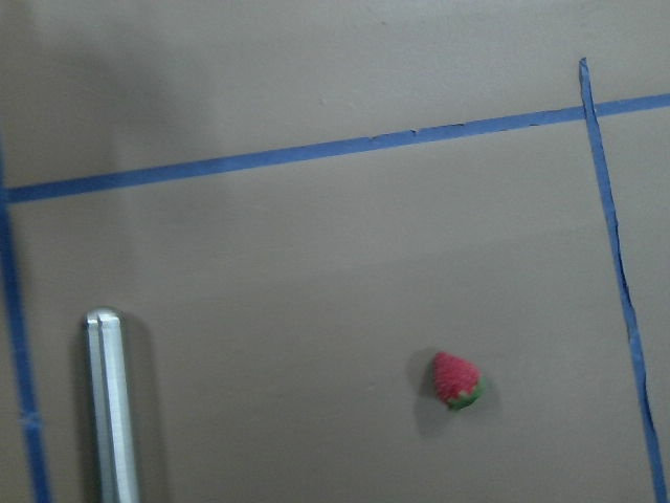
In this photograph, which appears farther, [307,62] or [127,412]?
[307,62]

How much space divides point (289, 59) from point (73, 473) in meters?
0.291

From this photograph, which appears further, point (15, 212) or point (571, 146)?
point (571, 146)

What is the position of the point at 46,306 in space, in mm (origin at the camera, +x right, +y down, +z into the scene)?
(-173, 31, 292)

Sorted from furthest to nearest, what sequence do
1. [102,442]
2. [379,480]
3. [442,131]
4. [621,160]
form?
[621,160]
[442,131]
[379,480]
[102,442]

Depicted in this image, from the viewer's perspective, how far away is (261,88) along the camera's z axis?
0.320m

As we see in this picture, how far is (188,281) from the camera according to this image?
0.306 metres

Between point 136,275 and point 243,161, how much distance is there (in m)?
0.097

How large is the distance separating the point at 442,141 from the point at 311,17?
4.82 inches

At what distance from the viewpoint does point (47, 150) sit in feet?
0.974

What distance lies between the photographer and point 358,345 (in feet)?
1.053

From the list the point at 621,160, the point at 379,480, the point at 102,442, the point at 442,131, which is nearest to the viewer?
the point at 102,442

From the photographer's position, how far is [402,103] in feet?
1.101

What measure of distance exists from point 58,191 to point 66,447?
0.154 metres

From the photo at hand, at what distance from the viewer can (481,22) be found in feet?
1.145

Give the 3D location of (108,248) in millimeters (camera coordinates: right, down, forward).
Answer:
(-140, -3, 299)

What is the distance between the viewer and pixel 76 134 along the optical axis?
0.300m

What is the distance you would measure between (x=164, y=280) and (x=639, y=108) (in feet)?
1.193

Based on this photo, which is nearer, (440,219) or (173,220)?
(173,220)

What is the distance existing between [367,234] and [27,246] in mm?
210

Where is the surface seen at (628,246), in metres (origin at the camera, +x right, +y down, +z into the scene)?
(0.216, -0.006, 0.358)

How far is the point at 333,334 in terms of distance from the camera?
12.55 inches

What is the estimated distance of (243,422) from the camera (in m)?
0.306
